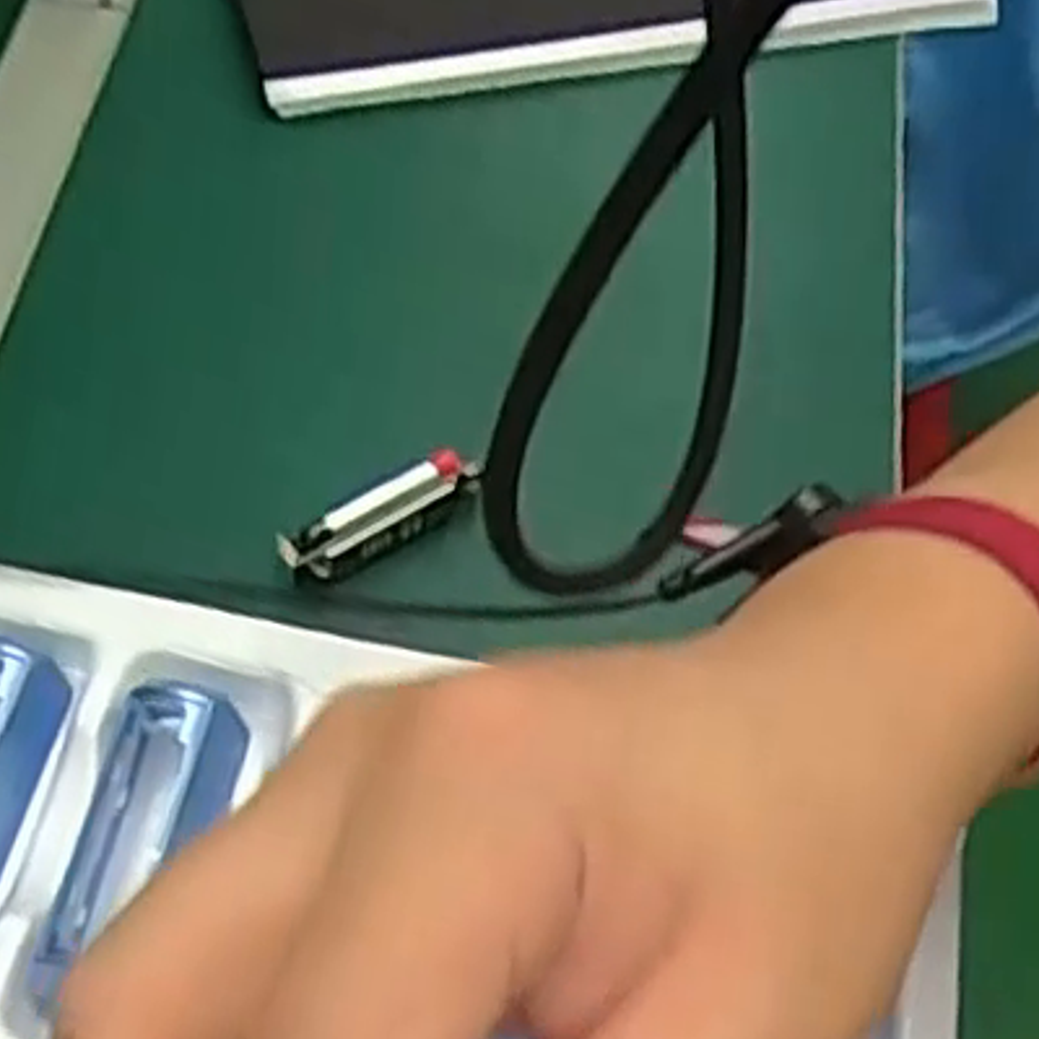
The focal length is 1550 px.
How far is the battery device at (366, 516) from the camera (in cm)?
46.2
